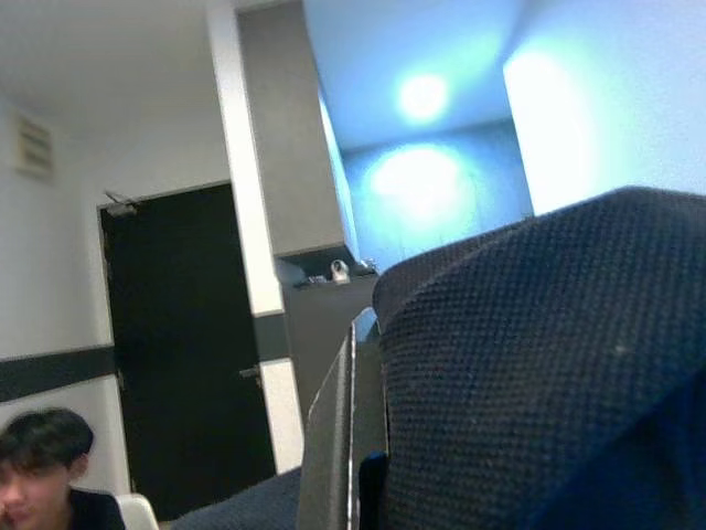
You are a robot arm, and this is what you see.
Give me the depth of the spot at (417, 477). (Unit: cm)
6.2 cm
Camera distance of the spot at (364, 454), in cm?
6.5 cm
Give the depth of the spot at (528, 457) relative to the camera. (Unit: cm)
5.9 cm
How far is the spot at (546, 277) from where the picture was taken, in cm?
6.2 cm
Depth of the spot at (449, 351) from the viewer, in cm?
6.3 cm
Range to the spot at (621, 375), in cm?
6.1 cm
